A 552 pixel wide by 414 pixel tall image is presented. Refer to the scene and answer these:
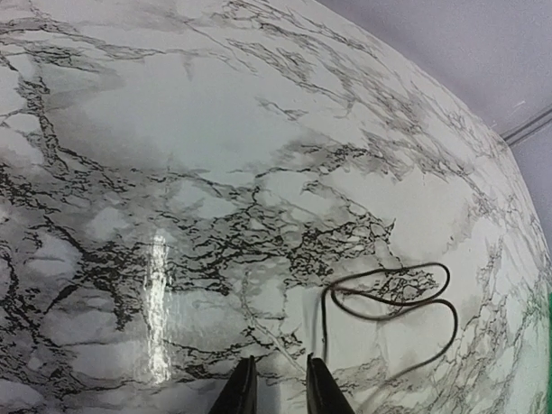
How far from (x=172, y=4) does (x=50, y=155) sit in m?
0.144

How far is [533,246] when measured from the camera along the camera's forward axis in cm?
38.8

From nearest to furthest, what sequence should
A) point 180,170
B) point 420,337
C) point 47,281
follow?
point 47,281 → point 180,170 → point 420,337

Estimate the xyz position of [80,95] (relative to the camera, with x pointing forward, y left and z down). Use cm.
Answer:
(11.5, 9.0, -5.2)

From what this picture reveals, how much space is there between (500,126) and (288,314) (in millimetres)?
743

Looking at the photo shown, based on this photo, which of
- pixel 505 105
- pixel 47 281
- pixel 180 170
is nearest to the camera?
pixel 47 281

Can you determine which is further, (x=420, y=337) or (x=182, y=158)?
(x=420, y=337)

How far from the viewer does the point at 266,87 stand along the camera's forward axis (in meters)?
0.179

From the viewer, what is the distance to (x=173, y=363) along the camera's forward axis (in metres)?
0.093

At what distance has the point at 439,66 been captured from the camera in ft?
1.405

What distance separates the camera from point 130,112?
4.93 inches

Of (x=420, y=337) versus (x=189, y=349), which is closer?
(x=189, y=349)

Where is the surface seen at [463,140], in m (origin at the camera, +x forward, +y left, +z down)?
(0.353, -0.253, -0.092)

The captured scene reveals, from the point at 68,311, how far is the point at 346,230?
136 millimetres

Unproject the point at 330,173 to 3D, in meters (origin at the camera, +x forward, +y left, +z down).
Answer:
(0.175, -0.032, -0.019)

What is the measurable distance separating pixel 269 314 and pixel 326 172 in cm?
8.8

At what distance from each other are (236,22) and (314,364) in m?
0.223

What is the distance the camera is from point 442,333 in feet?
0.558

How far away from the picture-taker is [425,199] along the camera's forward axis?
0.729 feet

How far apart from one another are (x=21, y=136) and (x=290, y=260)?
0.132 metres

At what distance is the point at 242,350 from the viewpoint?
107 mm

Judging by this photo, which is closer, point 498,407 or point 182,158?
point 182,158

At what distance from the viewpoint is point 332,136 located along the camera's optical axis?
0.191 meters
